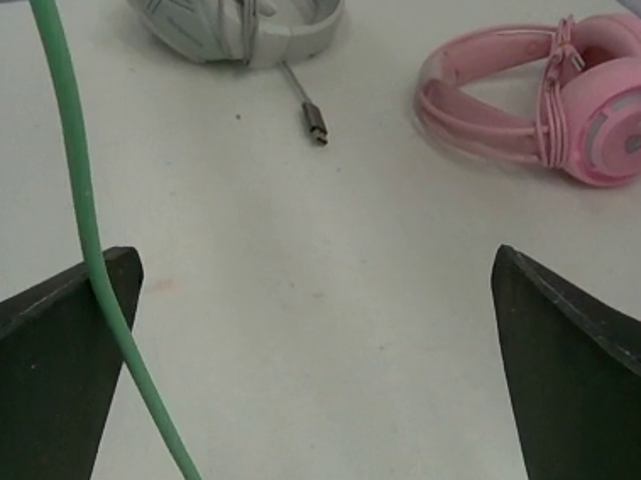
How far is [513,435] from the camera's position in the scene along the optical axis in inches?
15.46

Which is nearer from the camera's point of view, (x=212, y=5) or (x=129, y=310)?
(x=129, y=310)

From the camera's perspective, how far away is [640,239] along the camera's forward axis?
50.3 cm

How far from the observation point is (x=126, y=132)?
0.550m

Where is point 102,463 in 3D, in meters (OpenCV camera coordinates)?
(-0.118, 0.121, 0.370)

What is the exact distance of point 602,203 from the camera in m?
0.526

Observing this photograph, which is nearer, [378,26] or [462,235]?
[462,235]

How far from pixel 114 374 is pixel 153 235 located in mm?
348

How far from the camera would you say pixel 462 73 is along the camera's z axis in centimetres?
60.0

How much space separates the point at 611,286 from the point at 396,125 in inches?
8.71

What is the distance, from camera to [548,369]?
115mm

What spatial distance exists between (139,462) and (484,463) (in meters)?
0.191

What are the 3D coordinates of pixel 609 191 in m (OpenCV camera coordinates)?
(0.239, -0.040, 0.535)

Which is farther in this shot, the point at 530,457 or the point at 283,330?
the point at 283,330

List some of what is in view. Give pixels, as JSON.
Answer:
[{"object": "cable", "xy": [73, 115]}]

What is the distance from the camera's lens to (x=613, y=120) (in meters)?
0.476

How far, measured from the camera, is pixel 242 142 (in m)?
0.550

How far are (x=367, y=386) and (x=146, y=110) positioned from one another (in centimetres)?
31.3
